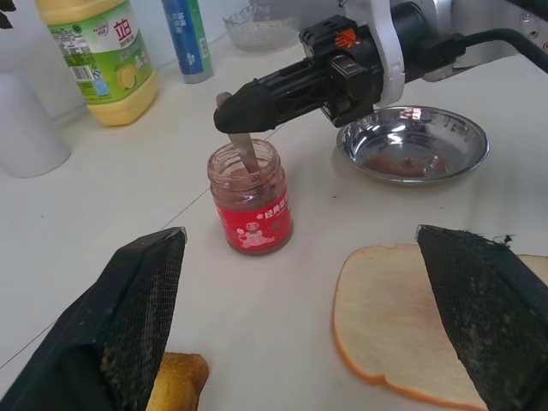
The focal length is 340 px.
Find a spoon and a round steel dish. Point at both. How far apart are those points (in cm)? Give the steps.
Spoon: at (243, 154), depth ≈ 24.2 cm
Round steel dish: at (415, 145), depth ≈ 35.3 cm
Difference in the image plane ≈ 17.3 cm
Depth difference = 35.3 - 24.2 = 11.1 cm
Straight-line distance = √(difference in the image plane² + depth difference²) = √(17.3² + 11.1²) = 20.6 cm
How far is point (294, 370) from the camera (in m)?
0.203
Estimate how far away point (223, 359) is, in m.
0.214
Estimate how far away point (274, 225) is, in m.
0.255
